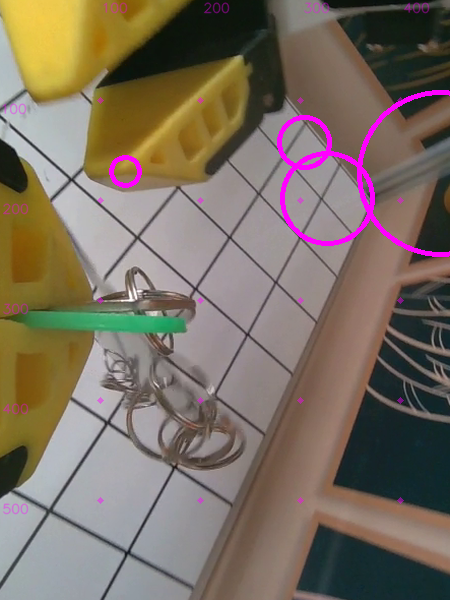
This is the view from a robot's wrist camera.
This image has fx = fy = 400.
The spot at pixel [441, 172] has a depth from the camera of 28 in.
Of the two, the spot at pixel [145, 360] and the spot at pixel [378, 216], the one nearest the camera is the spot at pixel [145, 360].
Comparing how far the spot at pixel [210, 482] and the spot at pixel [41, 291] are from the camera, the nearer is the spot at pixel [41, 291].
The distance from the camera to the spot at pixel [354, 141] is 30 in.
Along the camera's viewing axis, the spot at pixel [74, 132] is 19 in out.
